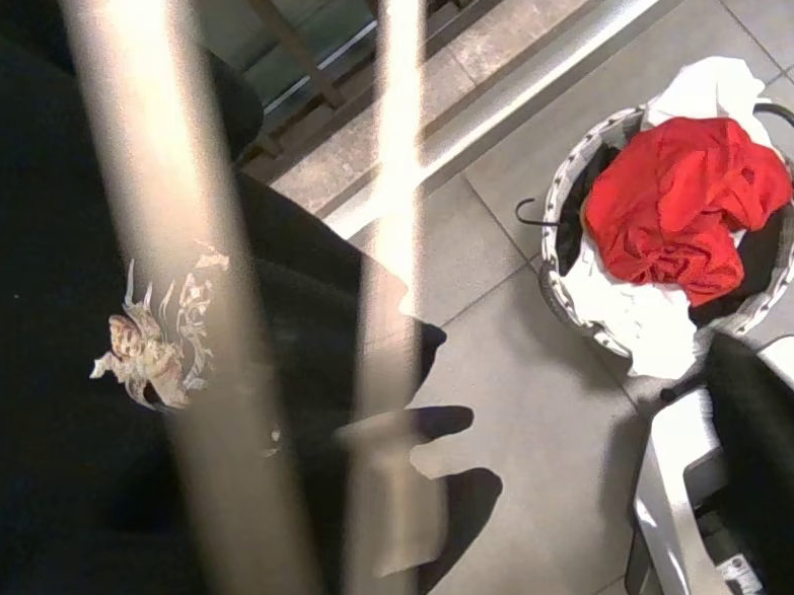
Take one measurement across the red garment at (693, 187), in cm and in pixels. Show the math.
Physical size: about 23.6 cm
Opposite edges: (637, 283), (734, 121)
Size in the image = sqrt((734 - 637)^2 + (283 - 121)^2) = 189 px
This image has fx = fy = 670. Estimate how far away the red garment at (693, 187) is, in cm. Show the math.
Depth = focal length * physical size / size in the image = 670 * 23.6 / 189 = 83.7 cm
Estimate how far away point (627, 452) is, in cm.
126.8
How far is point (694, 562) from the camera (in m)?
1.013
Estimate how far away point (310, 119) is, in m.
1.067
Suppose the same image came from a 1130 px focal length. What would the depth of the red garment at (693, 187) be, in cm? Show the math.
Depth = focal length * physical size / size in the image = 1130 * 23.6 / 189 = 141.1 cm
